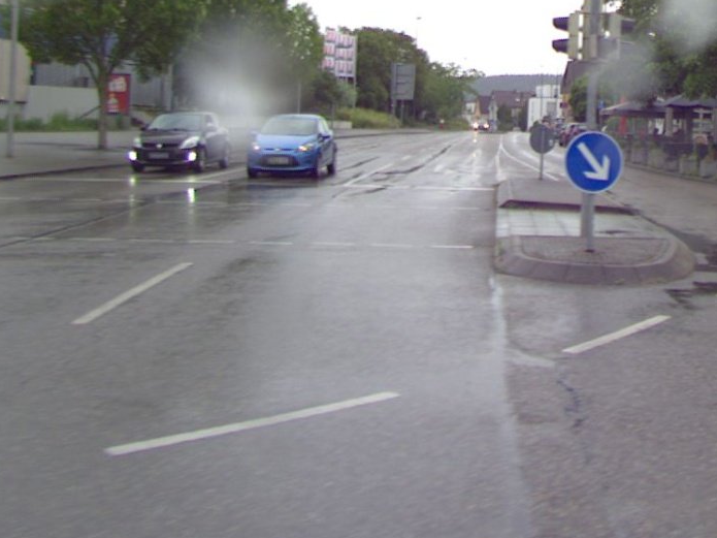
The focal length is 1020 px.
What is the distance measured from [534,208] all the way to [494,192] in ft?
12.4

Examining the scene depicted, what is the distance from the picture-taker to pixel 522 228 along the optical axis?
532 inches

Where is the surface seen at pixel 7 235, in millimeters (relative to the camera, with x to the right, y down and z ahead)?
(-4087, -419, 12952)

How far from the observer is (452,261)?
34.8 feet

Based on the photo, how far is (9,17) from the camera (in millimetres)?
33356

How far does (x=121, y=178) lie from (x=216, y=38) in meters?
22.8

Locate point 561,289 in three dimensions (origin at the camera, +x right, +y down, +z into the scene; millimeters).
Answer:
(1804, 183, 8988)

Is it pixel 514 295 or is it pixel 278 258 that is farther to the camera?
pixel 278 258

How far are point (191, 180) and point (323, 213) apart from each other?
761 cm

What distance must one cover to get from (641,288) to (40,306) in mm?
4970

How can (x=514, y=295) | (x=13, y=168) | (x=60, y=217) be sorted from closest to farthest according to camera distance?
(x=514, y=295) < (x=60, y=217) < (x=13, y=168)

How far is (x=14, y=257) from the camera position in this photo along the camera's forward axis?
11.2 metres

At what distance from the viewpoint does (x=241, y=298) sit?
27.9 ft

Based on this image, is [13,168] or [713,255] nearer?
[713,255]

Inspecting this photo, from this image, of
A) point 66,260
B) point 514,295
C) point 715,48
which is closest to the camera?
point 514,295

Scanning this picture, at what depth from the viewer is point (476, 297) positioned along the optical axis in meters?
8.43

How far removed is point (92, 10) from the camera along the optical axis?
33680mm

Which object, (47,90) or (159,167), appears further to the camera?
(47,90)

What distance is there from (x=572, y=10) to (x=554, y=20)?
250 millimetres

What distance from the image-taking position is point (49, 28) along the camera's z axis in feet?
107

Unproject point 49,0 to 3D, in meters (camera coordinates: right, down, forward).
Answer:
(-9.19, -7.83, 31.84)

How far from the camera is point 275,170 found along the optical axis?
23894mm

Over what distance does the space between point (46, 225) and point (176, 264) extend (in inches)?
167
